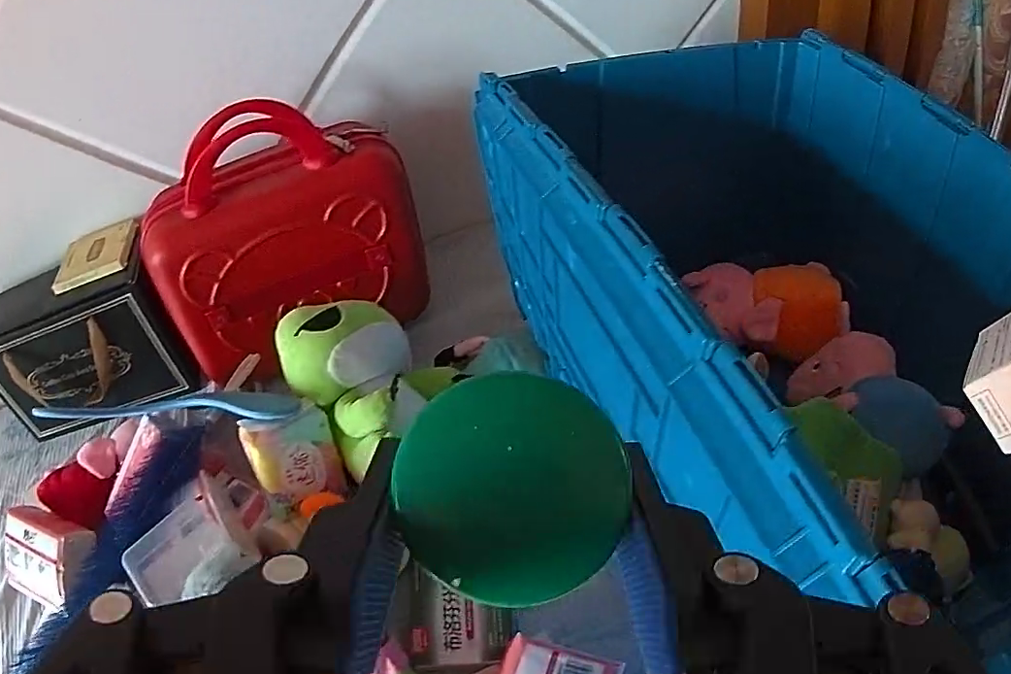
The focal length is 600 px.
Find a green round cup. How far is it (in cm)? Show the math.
Location: (510, 474)
Edge pixels: (402, 535), (622, 442)
Span in the image = √((622 - 402)² + (535 - 442)²) = 239 px
True span ≈ 4.0 cm
Depth = focal length · true span / span in the image = 600 · 4.0 / 239 = 10.0 cm
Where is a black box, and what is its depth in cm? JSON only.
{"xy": [69, 348], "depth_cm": 56.1}
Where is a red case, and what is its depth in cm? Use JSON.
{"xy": [281, 251], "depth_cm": 57.3}
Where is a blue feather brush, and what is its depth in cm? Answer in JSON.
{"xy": [116, 522], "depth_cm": 40.8}
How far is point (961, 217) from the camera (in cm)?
43.6
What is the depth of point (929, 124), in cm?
44.7
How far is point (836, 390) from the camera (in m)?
0.506
